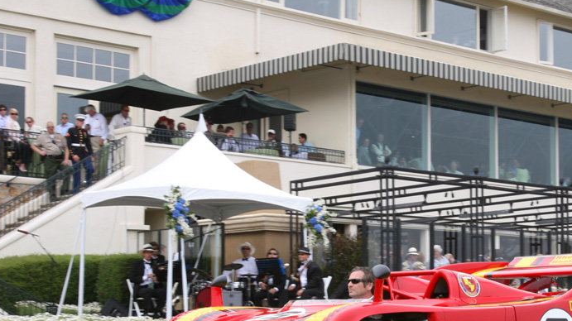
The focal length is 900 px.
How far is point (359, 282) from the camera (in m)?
8.438
